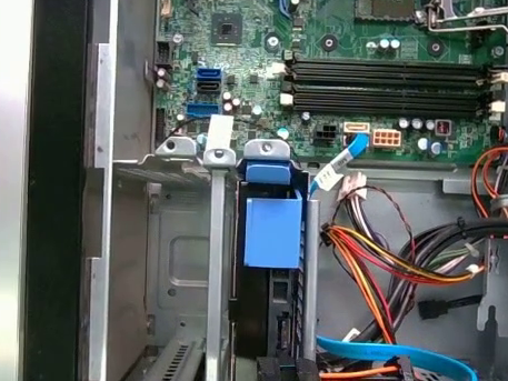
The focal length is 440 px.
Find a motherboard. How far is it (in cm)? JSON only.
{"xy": [297, 37], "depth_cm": 30.8}
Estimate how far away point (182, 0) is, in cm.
30.7
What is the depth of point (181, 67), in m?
0.307
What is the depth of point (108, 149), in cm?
15.8
